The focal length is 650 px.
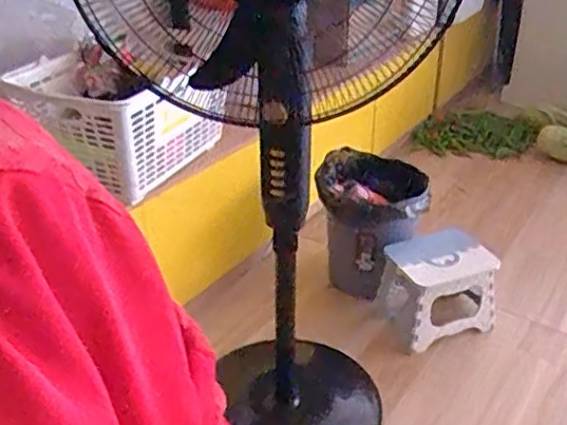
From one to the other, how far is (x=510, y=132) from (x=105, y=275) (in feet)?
6.828

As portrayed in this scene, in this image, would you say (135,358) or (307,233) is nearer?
(135,358)

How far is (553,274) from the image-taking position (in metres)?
1.813

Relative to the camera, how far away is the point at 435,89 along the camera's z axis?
7.525ft

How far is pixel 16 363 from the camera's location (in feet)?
0.760

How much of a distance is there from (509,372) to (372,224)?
0.438 meters

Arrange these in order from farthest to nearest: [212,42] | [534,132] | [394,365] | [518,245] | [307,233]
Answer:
[534,132], [518,245], [307,233], [394,365], [212,42]

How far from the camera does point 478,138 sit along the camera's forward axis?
2192 mm

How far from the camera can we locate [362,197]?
1531 mm

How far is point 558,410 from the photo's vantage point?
130.6 cm

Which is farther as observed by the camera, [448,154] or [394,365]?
[448,154]

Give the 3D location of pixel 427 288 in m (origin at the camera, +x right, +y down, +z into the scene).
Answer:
(0.304, 0.161, 1.375)

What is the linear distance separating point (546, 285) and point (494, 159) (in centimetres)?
44.1

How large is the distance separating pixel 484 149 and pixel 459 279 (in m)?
0.876

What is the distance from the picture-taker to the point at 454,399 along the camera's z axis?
4.505 feet

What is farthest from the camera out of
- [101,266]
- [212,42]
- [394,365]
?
[394,365]

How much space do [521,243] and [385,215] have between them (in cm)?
62.1

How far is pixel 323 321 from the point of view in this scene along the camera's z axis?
5.062 ft

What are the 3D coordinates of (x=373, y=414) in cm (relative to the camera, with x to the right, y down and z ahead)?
(18.9, 42.6, 137.2)

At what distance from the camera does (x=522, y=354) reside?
4.667 ft

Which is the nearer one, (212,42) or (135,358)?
(135,358)

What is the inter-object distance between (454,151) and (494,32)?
523 mm

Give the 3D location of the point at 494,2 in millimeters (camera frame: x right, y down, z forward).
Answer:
(772, -768, 2359)
